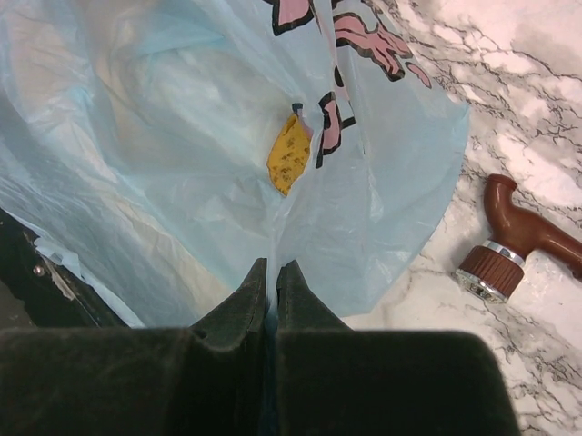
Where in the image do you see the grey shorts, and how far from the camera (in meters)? I don't see any grey shorts in this image.
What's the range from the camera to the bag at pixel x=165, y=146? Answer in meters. 0.341 metres
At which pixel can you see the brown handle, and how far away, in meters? x=509, y=240, 0.247 metres
